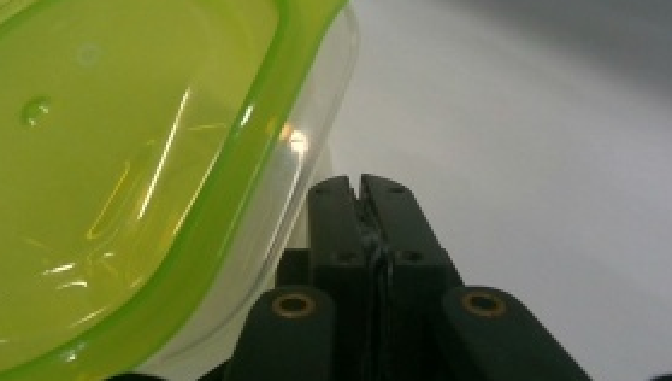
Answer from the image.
From the viewpoint of this photo, pixel (x=18, y=34) is 18.9 cm away.
A string stretched from pixel (x=403, y=305) to pixel (x=497, y=273) would measure 5.3 cm.
The depth of the green tub at (x=59, y=155) is 16.4 cm.
Measured from the camera, pixel (x=497, y=273) is 12.3 cm away.
The range from the camera to pixel (x=379, y=259) is 8.4 cm.
